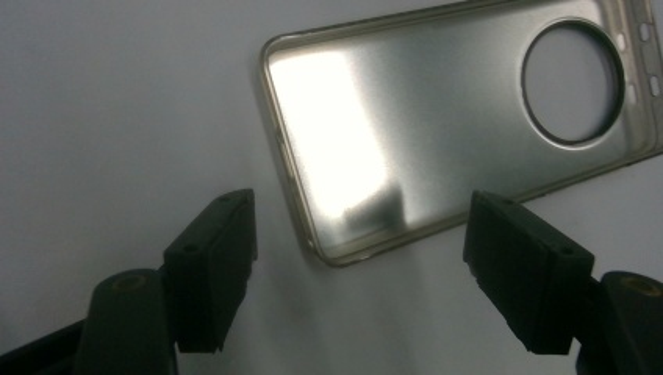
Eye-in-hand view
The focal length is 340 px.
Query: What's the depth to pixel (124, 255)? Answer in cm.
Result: I'd estimate 11.0 centimetres.
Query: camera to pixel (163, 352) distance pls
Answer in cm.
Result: Approximately 4.8 centimetres.
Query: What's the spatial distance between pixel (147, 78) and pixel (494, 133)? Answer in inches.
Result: Just about 5.2 inches.
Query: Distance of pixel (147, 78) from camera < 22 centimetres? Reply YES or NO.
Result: YES
